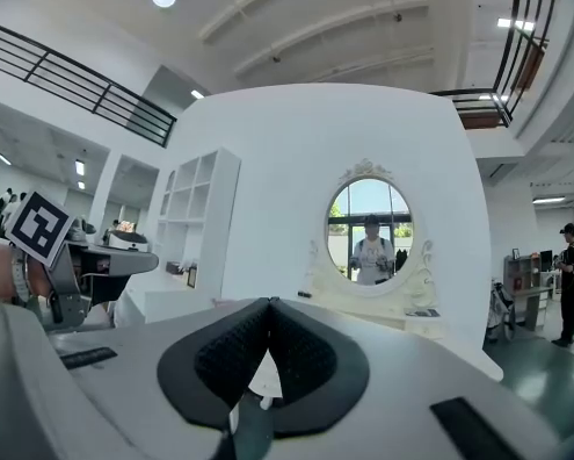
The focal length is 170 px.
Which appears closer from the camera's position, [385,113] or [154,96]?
[385,113]

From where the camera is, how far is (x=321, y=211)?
3.268ft

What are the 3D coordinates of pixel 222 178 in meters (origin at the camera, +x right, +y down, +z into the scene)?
(-0.525, -0.414, 1.312)

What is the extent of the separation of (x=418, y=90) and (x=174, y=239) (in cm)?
623.9

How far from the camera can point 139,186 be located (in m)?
3.553

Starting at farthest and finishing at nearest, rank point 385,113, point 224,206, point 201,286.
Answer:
1. point 224,206
2. point 201,286
3. point 385,113

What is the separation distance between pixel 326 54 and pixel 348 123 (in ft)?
14.581

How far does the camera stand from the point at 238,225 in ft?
4.452

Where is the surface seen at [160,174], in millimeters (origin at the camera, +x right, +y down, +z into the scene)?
(-2155, -905, 2452)

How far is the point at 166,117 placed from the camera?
109.48 inches

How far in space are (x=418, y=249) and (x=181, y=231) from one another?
1932mm

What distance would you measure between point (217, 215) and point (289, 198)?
0.581 m

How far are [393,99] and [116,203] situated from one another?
7.306 metres

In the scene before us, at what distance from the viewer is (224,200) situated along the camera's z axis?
1.343 metres

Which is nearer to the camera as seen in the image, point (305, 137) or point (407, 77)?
point (305, 137)

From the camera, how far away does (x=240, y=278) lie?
4.131 feet

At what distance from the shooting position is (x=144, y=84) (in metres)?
2.279

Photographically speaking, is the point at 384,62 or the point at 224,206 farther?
the point at 384,62

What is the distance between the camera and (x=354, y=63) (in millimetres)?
3381

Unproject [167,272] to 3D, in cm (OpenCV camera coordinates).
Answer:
(-111.6, 42.8, 143.9)

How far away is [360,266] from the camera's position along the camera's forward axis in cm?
87.4

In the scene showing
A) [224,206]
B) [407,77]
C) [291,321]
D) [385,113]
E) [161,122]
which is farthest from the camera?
[407,77]

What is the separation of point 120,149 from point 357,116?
3.455 metres
